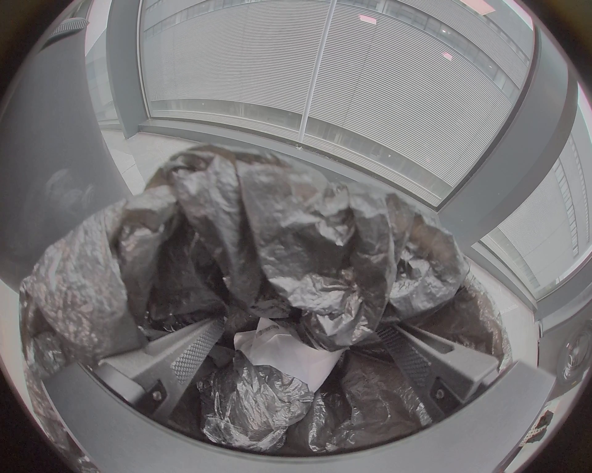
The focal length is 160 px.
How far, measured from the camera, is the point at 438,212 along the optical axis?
428 mm

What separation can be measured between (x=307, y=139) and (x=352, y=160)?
0.510ft

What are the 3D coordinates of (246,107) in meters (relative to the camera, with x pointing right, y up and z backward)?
(-0.165, 0.434, -0.432)

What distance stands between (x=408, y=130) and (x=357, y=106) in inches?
6.02

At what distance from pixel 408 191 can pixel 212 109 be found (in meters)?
0.761

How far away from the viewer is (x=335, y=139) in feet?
1.416

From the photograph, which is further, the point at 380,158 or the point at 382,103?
the point at 380,158

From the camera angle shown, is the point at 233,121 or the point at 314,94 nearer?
the point at 314,94

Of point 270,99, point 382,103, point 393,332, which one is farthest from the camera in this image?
point 270,99

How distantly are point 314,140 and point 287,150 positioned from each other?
0.093m

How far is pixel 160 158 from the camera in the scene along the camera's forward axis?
427mm

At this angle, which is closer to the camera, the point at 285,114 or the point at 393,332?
the point at 393,332

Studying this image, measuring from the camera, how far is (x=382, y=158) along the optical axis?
0.418 m

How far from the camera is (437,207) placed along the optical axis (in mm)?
435

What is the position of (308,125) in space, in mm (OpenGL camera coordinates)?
(39, 340, -424)

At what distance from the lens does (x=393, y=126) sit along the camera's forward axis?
337mm

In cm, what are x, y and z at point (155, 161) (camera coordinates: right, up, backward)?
(-49.1, 26.7, -41.5)

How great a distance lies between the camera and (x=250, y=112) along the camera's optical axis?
44.2 centimetres

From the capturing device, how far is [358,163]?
45.7 cm

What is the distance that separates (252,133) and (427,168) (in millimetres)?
582

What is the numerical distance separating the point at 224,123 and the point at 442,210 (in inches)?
32.85

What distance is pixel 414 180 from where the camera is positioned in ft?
1.376

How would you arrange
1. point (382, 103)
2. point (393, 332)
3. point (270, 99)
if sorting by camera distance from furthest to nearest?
1. point (270, 99)
2. point (382, 103)
3. point (393, 332)
